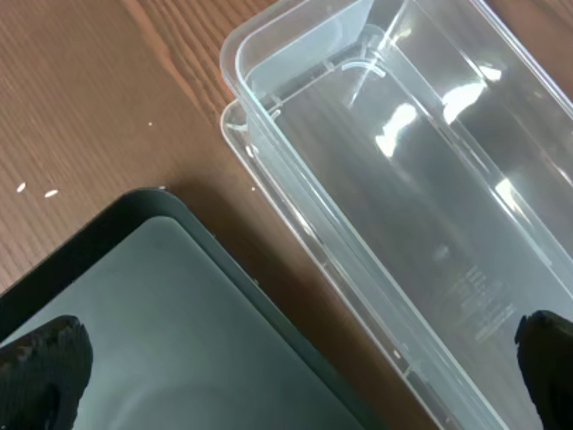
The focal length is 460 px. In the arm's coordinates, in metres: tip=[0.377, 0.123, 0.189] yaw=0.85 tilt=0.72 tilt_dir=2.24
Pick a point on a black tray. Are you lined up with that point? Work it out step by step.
Black tray: at (128, 332)
Spot straight below the gripper: (247, 307)
Error right in the picture ≈ -0.070 m
Error up in the picture ≈ -0.015 m
Picture right, in the arm's axes = (cos(yaw), sin(yaw)) = (cos(0.85), sin(0.85)) = (0.660, 0.751)
Picture up, in the arm's axes = (-sin(yaw), cos(yaw)) = (-0.751, 0.660)
Move = error right · picture right + error up · picture up = -0.070 · (0.660, 0.751) + (-0.015) · (-0.751, 0.660) = (-0.035, -0.062) m
Target = tip + move = (0.377, 0.123) + (-0.035, -0.062) = (0.342, 0.061) m
Length of the move = √((-0.035)² + (-0.062)²) = 0.071 m
Lined up (within 0.02 m)? 0.071 ≥ 0.02, so no
